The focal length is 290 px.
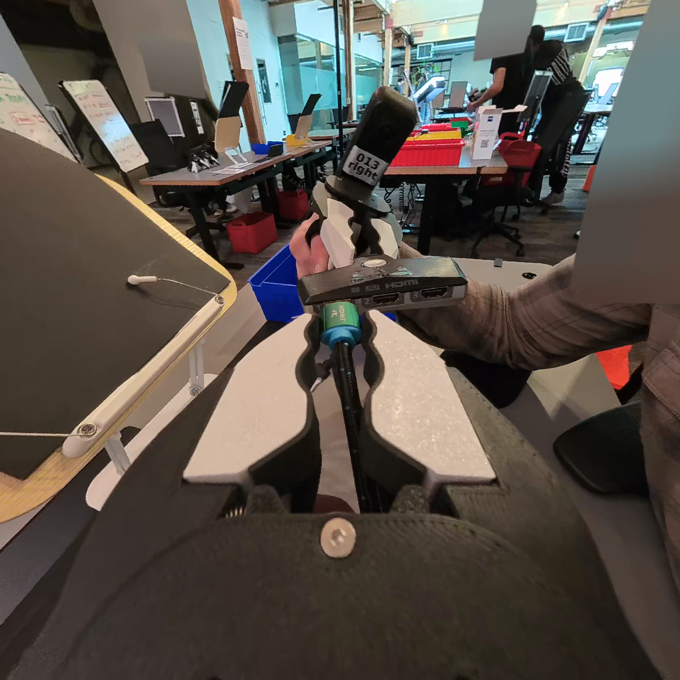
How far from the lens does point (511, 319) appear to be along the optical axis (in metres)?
0.399

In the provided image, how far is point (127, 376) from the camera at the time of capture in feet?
0.870

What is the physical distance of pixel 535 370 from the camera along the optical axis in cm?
42.3

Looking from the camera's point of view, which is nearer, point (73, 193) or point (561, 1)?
point (73, 193)

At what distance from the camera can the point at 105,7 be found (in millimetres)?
4977

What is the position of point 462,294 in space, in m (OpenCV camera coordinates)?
(0.068, -0.025, 0.157)

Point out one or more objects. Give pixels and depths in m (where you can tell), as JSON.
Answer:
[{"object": "blue bin", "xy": [276, 290], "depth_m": 0.550}, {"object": "switch", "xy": [383, 281], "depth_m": 0.152}, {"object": "green HDMI plug", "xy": [338, 315], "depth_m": 0.132}, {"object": "braided cable", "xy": [347, 390]}]

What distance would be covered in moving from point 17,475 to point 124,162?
1608mm

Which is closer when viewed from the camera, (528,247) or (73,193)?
(73,193)

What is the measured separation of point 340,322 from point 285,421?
62mm

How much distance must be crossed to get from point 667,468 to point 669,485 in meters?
0.014

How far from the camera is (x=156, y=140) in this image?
257.0 centimetres

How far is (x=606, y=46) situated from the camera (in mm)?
4541

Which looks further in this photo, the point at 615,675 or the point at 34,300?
the point at 34,300

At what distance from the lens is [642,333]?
32.3cm

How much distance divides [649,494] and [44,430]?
0.584 metres

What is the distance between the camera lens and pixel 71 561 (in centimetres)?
30.6

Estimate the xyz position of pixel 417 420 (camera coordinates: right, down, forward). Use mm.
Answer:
(20, 21, 75)
